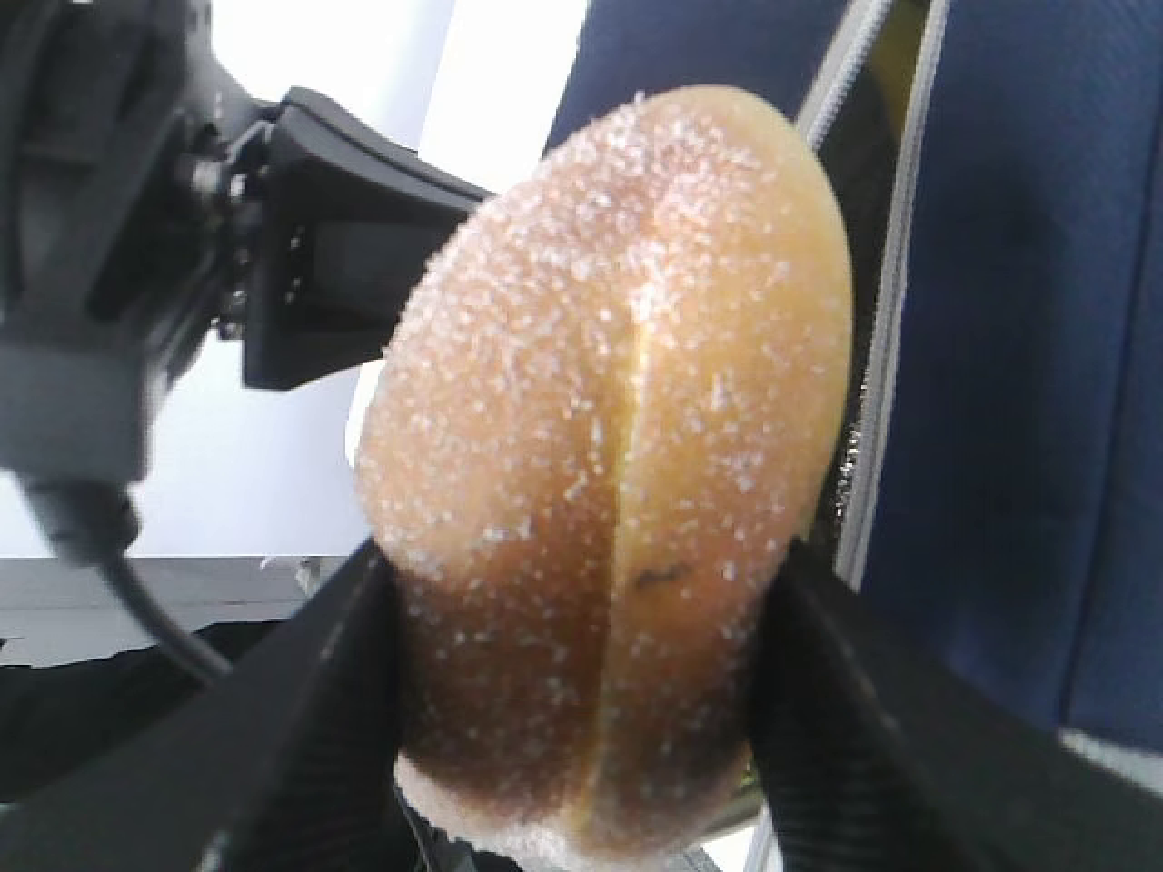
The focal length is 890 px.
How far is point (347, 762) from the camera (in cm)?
8.9
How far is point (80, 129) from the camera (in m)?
0.172
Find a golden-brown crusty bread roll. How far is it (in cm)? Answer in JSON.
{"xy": [604, 416], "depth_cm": 9.4}
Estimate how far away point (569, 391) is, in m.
0.094
